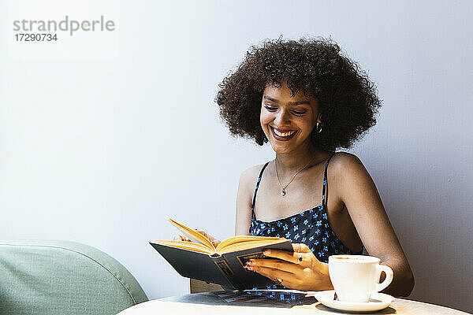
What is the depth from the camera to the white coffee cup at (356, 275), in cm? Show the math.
Edge pixels: (329, 277), (393, 277)
Physical size across the line of sight ~ 11.2 cm
Size in the image = 393 - 329 = 64 px
Focal length ~ 590 px
Depth = focal length * physical size / size in the image = 590 * 11.2 / 64 = 103.2 cm
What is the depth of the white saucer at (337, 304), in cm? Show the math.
Edge pixels: (314, 297), (394, 301)
Physical size across the line of sight ~ 13.9 cm
Size in the image = sqrt((394 - 314)**2 + (301 - 297)**2) = 80 px
Depth = focal length * physical size / size in the image = 590 * 13.9 / 80 = 102.5 cm
